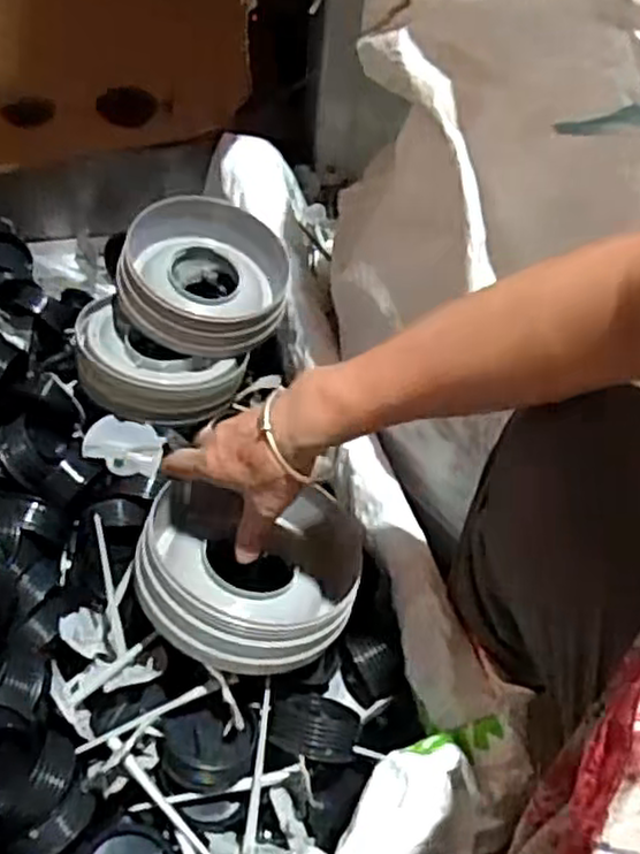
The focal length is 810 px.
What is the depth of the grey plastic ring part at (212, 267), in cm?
77.4
